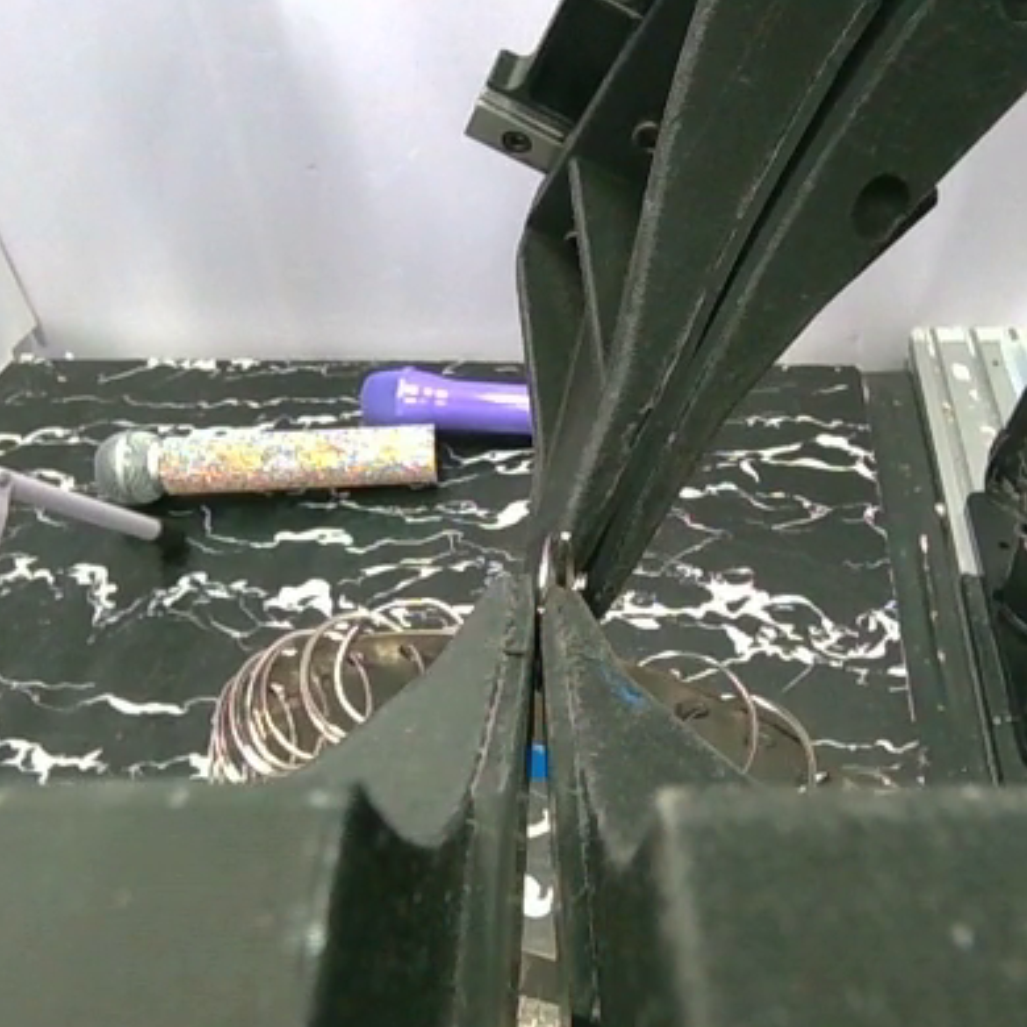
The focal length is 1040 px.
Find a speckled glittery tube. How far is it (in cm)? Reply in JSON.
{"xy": [319, 456], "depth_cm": 68.0}
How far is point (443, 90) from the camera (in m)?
0.700
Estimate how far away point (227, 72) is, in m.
0.717
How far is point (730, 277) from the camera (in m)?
0.151
